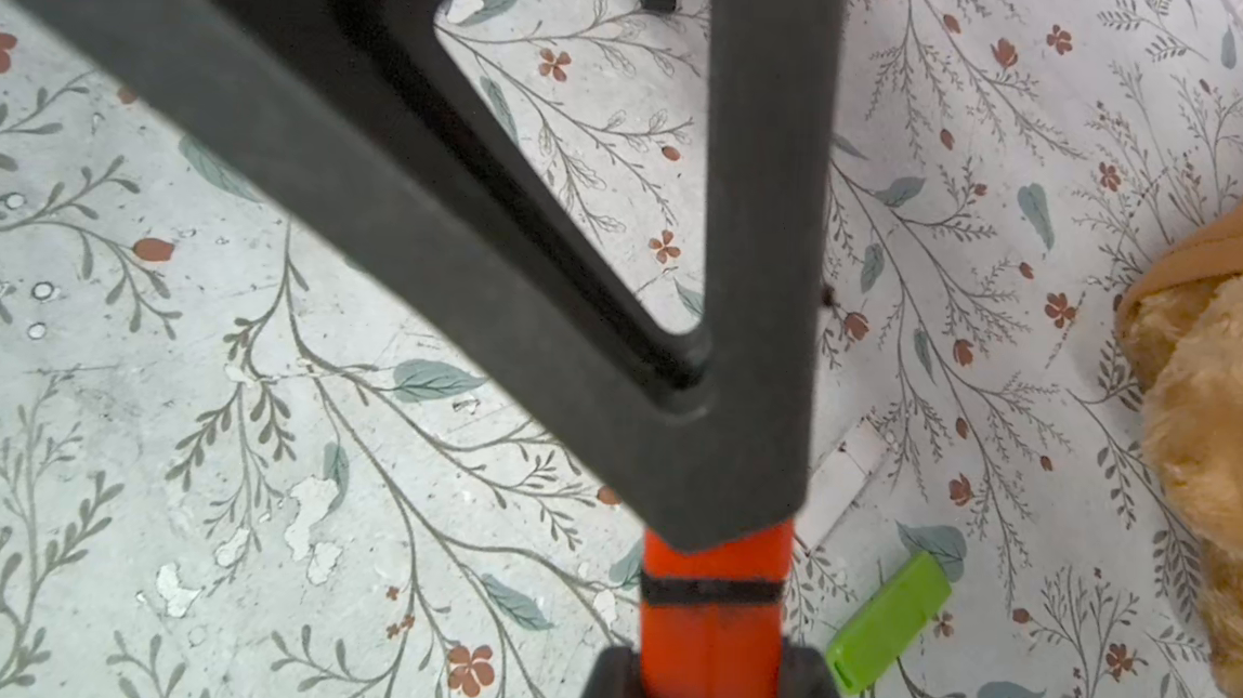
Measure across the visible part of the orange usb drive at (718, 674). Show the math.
Real size ≈ 1.7 cm
Endpoints: (641, 669), (777, 678)
Size in pixels = √((777 - 641)² + (678 - 669)²) = 136 px
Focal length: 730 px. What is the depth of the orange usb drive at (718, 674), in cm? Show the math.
Depth = focal length · real size / size in pixels = 730 · 1.7 / 136 = 9.1 cm
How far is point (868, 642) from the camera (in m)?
0.27
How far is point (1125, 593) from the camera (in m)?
0.32
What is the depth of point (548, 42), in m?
0.30
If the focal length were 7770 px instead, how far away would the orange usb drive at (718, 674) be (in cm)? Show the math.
Depth = focal length · real size / size in pixels = 7770 · 1.7 / 136 = 97.1 cm
